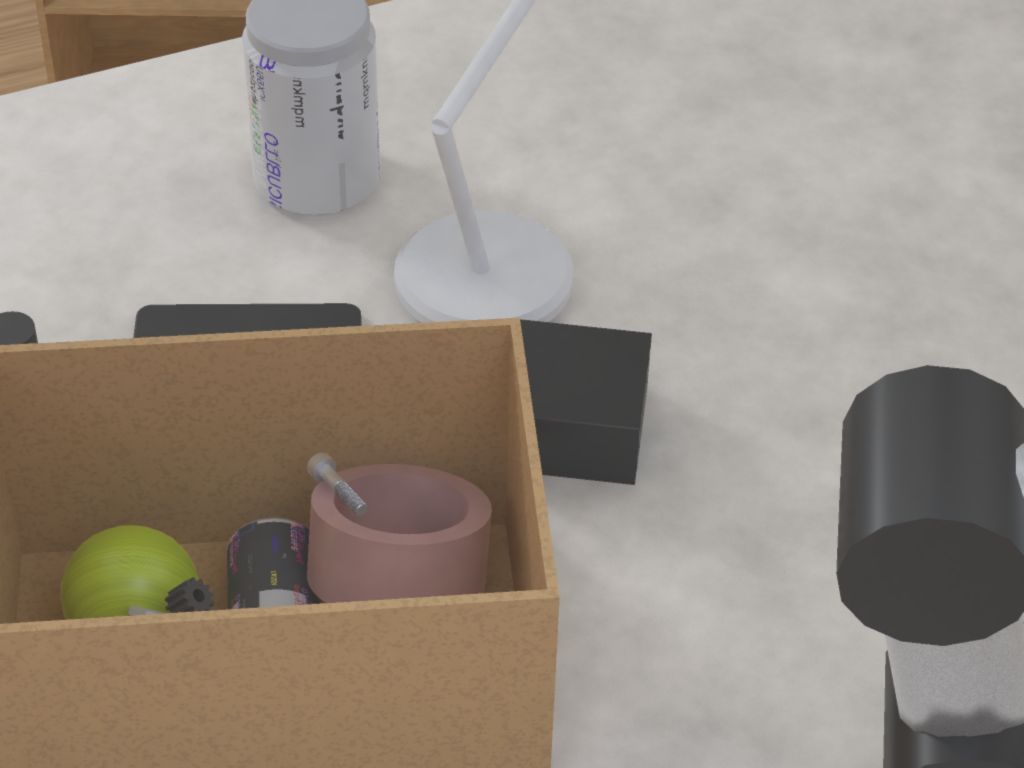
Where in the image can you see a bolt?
(327, 473)

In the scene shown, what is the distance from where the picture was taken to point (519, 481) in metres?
1.242

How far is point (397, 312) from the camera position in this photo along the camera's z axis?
1496 mm

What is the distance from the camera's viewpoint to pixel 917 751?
3.460ft

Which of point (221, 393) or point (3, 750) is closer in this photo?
point (3, 750)

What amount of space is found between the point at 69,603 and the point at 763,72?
2.335ft

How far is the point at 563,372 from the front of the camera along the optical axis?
138.7cm

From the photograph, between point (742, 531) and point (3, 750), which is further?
point (742, 531)

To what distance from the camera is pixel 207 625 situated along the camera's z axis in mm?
1098

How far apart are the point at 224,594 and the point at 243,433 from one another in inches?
4.05

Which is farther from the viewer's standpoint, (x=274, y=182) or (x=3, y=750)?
(x=274, y=182)

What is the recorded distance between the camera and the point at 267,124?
4.957 ft

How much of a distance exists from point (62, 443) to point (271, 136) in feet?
1.070

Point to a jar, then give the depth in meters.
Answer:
(312,103), 1.487 meters

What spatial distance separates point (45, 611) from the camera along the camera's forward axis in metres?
1.309

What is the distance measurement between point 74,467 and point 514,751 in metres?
0.307

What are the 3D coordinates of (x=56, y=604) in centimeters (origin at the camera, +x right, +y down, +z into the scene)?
(-26.5, 12.8, 131.3)

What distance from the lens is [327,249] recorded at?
153.9 centimetres

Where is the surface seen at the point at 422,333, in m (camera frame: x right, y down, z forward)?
(-0.049, -0.028, 1.242)
